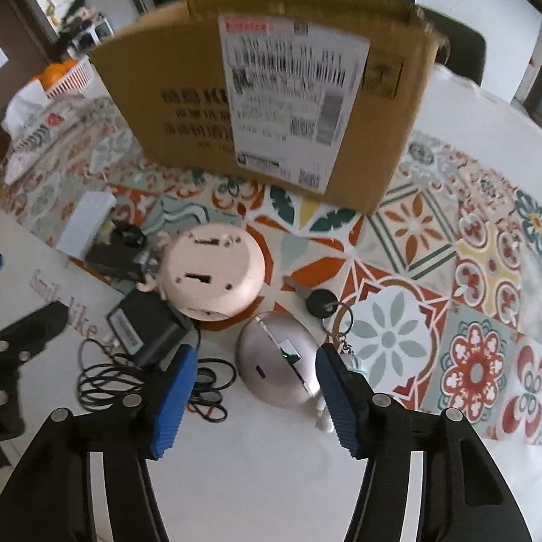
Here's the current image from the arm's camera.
- If a cloth is pulled across the picture starting from the left edge, which gets covered first: the black adapter or the silver mouse?
- The black adapter.
- Should the camera pan right to bring the black adapter to the centre of the shot?
- No.
- Sweeping a ruler's edge bottom-to-top across the picture, which object does it meet first, the silver mouse or the pink round toy?
- The silver mouse.
